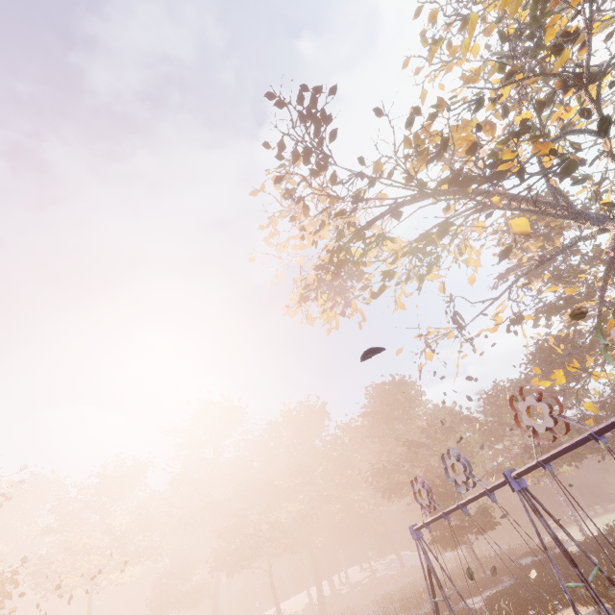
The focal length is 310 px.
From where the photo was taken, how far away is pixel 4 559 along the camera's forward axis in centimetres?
6125

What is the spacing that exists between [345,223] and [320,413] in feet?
194

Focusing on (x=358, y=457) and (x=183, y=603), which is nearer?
(x=183, y=603)

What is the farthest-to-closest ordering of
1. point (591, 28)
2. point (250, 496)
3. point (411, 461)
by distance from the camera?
point (250, 496) > point (411, 461) > point (591, 28)

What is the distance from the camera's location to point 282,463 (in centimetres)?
6378

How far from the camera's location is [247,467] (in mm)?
59469

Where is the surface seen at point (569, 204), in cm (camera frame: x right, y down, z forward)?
(1319, -520, 1549)

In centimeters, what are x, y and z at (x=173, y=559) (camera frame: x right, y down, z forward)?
(-2368, 4455, 5431)

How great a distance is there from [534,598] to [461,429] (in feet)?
117

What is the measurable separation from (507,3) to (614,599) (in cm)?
2418

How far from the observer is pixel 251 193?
781 inches

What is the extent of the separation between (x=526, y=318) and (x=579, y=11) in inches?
660

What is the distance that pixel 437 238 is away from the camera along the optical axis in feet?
46.8

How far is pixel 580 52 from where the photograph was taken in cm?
1238

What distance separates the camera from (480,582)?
29.2m

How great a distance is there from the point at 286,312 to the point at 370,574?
289 feet

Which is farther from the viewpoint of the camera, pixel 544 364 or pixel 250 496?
pixel 250 496

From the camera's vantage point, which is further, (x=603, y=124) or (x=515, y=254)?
(x=515, y=254)

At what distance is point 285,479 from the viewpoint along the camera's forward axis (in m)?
54.0

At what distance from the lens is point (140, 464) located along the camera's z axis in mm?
53875

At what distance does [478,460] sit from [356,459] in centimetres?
2877

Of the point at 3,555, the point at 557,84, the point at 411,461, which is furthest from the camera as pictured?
the point at 3,555

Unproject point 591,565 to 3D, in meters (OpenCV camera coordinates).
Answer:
(18.37, 16.69, 19.89)
